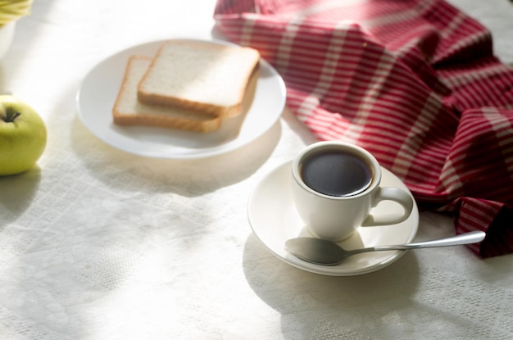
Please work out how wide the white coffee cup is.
0.07 m

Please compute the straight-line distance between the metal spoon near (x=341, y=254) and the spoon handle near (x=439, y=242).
0.07 m

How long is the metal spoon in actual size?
0.14 m

